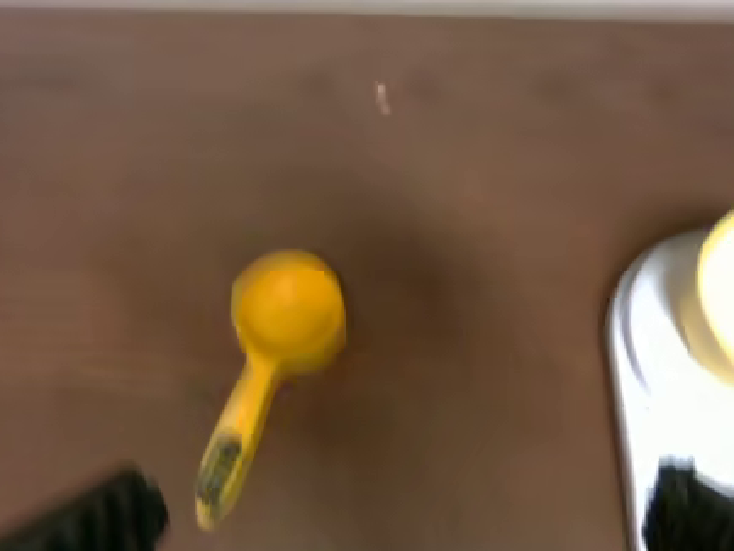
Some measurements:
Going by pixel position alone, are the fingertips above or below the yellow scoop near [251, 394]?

below

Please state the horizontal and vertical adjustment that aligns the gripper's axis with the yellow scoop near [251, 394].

left: 9.2 centimeters, down: 11.7 centimeters

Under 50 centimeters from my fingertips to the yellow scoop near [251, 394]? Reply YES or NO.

YES

